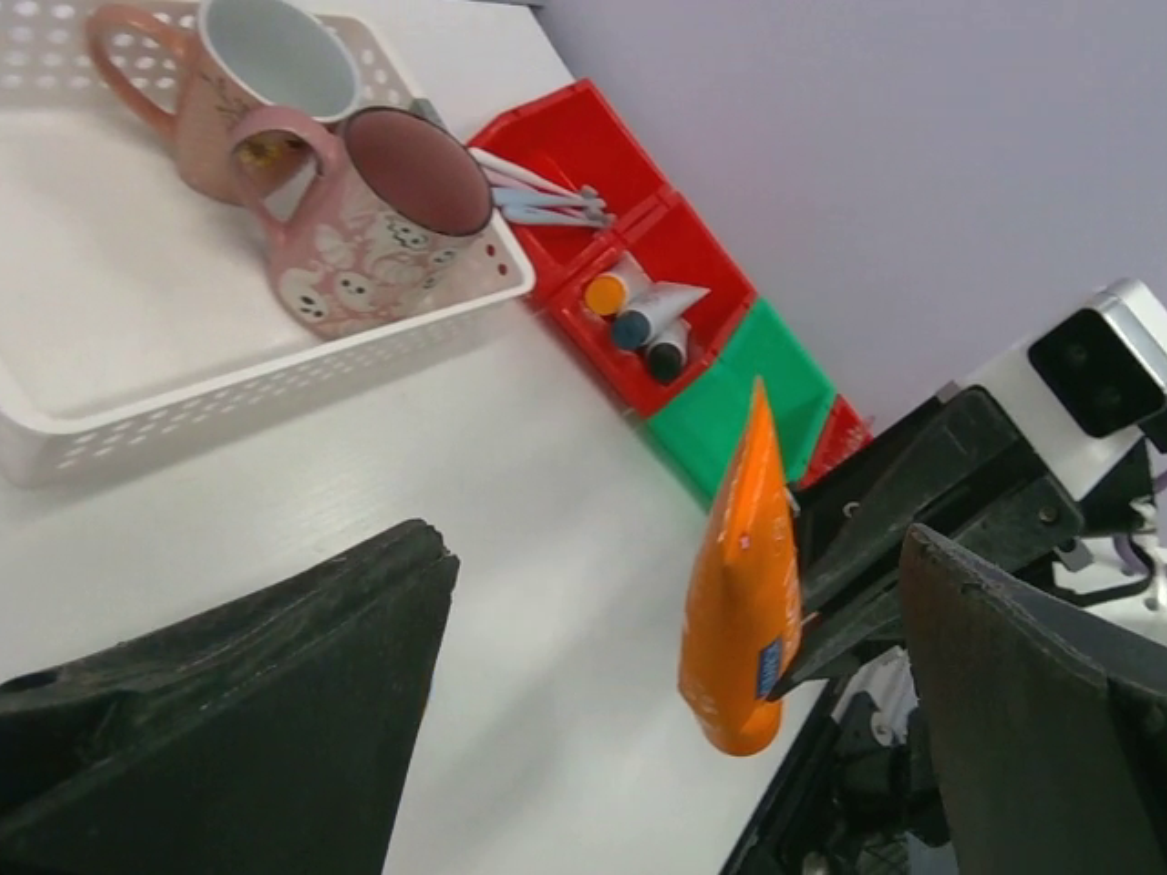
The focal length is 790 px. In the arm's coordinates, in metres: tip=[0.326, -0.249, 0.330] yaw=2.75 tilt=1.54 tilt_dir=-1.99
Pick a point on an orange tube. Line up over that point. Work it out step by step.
Orange tube: at (744, 584)
Spot straight below the gripper: (181, 801)
Offset right in the image ≈ 0.030 m
Offset up in the image ≈ 0.004 m
Image right, in the arm's axes = (cos(yaw), sin(yaw)) = (cos(2.75), sin(2.75)) = (-0.924, 0.382)
Image up, in the arm's axes = (-sin(yaw), cos(yaw)) = (-0.382, -0.924)
Move = offset right * image right + offset up * image up = 0.030 * (-0.924, 0.382) + 0.004 * (-0.382, -0.924) = (-0.029, 0.008) m
Target = tip + move = (0.326, -0.249) + (-0.029, 0.008) = (0.297, -0.241) m
Length of the move = sqrt((-0.029)^2 + 0.008^2) = 0.030 m
Lined up already (within 0.02 m)? 0.030 >= 0.02, so no
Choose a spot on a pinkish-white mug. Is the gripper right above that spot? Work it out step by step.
Pinkish-white mug: at (391, 214)
Spot straight below the gripper: (181, 801)
Offset right in the image ≈ -0.030 m (as if seen from straight overhead; perspective puts the point's pixel right of the landing spot)
Offset up in the image ≈ 0.257 m
Image right, in the arm's axes = (cos(yaw), sin(yaw)) = (cos(2.75), sin(2.75)) = (-0.924, 0.382)
Image up, in the arm's axes = (-sin(yaw), cos(yaw)) = (-0.382, -0.924)
Move = offset right * image right + offset up * image up = -0.030 * (-0.924, 0.382) + 0.257 * (-0.382, -0.924) = (-0.070, -0.249) m
Target = tip + move = (0.326, -0.249) + (-0.070, -0.249) = (0.256, -0.498) m
Length of the move = sqrt((-0.070)^2 + (-0.249)^2) = 0.259 m
Lined up (within 0.02 m)? 0.259 >= 0.02, so no
